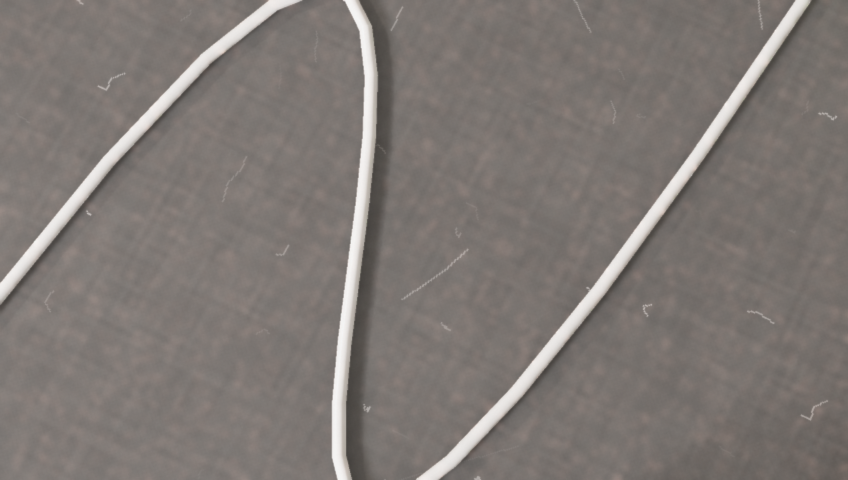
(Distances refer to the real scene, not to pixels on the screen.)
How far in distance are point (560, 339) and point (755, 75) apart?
0.12 m

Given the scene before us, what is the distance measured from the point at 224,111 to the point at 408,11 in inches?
2.85

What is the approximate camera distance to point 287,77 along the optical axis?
26.79 inches

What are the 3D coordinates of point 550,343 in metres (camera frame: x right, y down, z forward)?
(0.040, 0.033, 0.645)

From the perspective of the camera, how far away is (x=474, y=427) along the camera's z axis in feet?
2.08

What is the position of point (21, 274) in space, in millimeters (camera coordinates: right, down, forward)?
(-130, 11, 651)

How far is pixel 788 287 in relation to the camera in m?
0.66

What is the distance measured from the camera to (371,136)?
0.67m

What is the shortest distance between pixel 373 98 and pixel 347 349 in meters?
0.09

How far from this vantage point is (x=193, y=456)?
2.080 ft

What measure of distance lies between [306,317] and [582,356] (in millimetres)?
90

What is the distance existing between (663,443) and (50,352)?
0.20m

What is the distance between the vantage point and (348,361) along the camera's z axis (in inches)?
25.28

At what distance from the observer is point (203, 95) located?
0.68 metres

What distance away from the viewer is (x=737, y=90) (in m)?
0.68

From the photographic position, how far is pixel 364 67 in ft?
2.23

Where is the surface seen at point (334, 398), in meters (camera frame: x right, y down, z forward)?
(-0.028, 0.050, 0.637)
